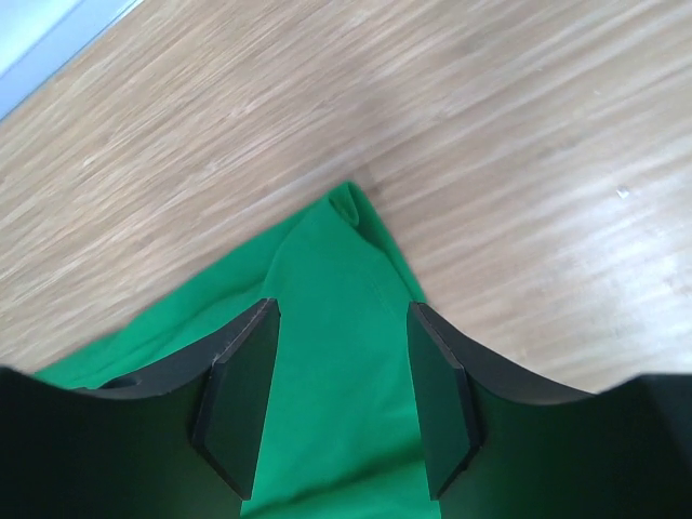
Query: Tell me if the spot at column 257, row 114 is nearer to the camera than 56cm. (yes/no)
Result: Yes.
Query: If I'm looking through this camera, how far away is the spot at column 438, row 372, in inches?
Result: 3.9in.
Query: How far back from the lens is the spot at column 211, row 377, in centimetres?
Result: 8.0cm.
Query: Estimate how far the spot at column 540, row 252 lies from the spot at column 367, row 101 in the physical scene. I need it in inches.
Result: 4.5in.
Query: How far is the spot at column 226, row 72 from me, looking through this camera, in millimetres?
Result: 233mm.
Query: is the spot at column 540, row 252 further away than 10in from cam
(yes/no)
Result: No.
